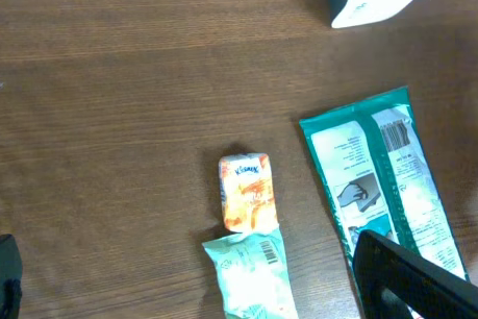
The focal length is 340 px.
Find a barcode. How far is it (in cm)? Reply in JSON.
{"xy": [395, 135], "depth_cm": 38.7}
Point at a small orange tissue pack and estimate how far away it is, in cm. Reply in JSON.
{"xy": [245, 169], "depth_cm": 34.8}
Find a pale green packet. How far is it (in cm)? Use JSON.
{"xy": [247, 255], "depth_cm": 33.5}
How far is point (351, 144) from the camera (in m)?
0.378
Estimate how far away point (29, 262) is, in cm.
33.6
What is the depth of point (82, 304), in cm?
33.9
